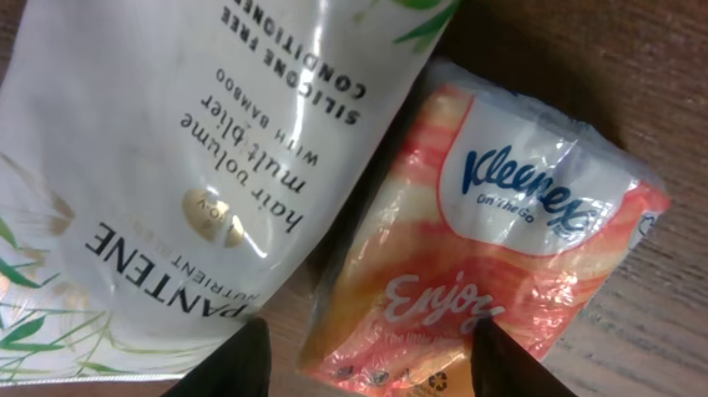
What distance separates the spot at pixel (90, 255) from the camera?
Measured from the camera, the spot at pixel (90, 255) is 0.074 m away.
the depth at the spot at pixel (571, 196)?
The distance between the camera and the spot at pixel (571, 196) comes out to 0.071 m.
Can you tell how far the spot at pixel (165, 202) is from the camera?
The spot at pixel (165, 202) has a depth from the camera of 0.070 m.
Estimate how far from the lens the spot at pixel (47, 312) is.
Relative to the camera, the spot at pixel (47, 312) sits at a depth of 0.078 m.
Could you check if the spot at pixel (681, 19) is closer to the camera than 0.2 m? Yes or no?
yes
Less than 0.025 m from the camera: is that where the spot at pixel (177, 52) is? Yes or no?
no
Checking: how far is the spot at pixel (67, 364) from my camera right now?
The image puts the spot at pixel (67, 364) at a depth of 0.085 m.
